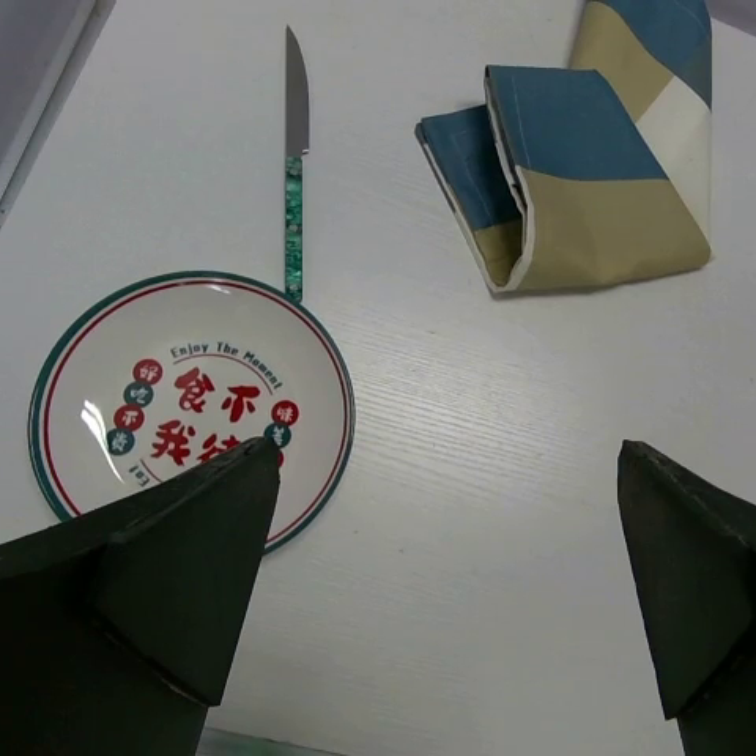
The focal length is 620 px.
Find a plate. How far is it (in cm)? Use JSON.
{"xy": [189, 363], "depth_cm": 42.7}
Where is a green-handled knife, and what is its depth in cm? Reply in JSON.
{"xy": [298, 109], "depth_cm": 48.3}
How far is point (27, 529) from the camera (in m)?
0.385
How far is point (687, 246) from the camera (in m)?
0.524
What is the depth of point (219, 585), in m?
0.117
